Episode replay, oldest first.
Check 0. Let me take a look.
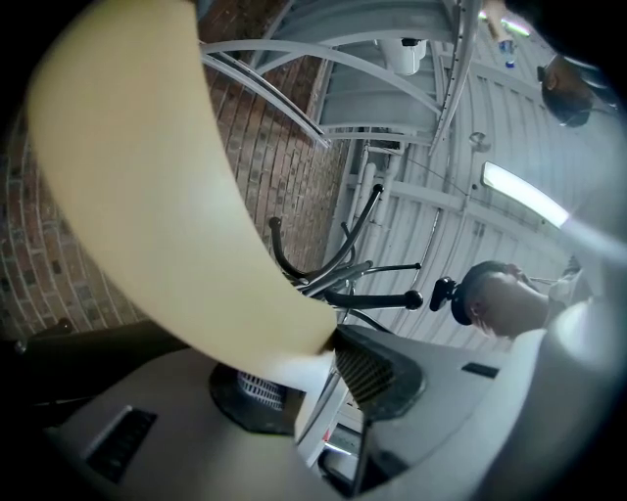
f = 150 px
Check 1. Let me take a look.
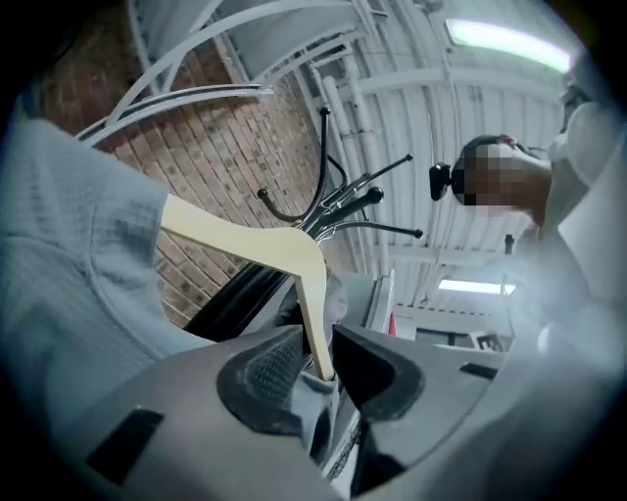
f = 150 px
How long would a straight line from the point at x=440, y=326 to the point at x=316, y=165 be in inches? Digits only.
136.0
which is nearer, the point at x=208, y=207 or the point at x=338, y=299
point at x=338, y=299
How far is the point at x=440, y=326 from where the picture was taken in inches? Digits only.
86.1
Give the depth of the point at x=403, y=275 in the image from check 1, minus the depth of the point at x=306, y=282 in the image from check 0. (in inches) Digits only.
85.2
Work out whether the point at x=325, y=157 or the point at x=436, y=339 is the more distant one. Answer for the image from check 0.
point at x=436, y=339
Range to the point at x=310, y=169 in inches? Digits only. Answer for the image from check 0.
34.5
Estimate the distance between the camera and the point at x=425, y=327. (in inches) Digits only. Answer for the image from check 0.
54.1
